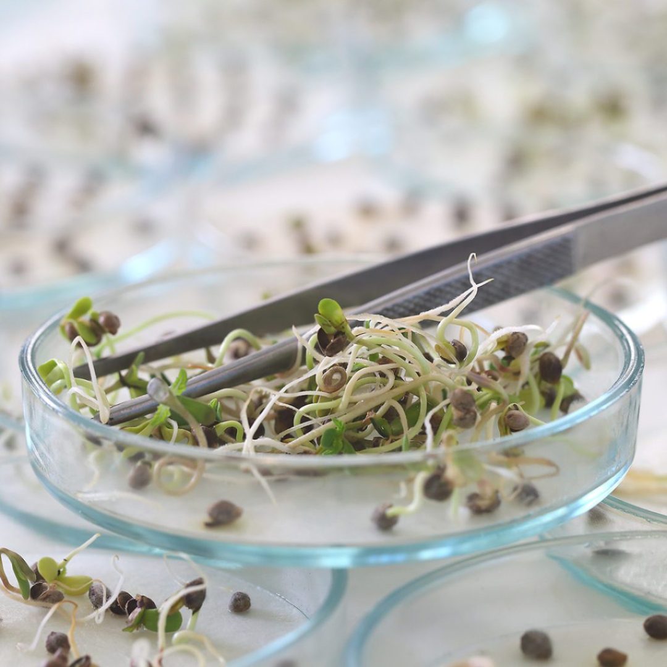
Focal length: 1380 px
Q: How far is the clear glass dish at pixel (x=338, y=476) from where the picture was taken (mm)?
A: 181 mm
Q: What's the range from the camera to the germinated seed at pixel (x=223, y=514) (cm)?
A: 19 cm
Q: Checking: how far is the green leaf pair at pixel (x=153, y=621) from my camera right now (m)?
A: 0.20 m
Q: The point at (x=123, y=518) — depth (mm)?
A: 193 mm
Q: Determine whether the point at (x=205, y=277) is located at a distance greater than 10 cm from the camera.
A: Yes
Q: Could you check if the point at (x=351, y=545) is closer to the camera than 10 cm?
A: No
